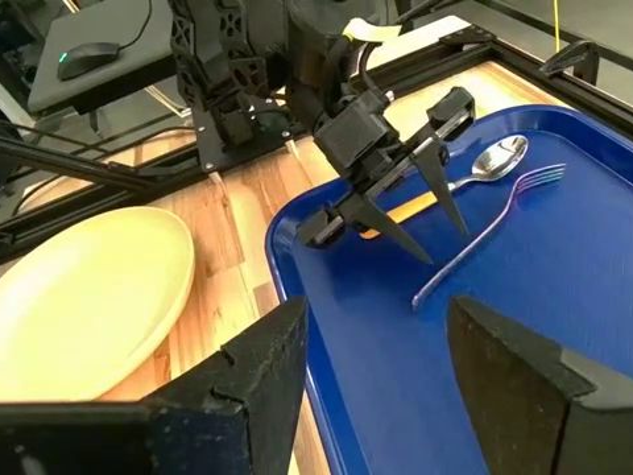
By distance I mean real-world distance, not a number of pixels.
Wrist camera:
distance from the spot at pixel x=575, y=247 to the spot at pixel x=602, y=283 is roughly 39 millimeters
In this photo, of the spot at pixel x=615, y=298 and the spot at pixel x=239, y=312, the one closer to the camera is the spot at pixel x=615, y=298.
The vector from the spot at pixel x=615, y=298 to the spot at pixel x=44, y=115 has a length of 901 millimeters.
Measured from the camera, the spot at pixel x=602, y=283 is 315 millimeters away.
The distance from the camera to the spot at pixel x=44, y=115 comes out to 790 millimeters.
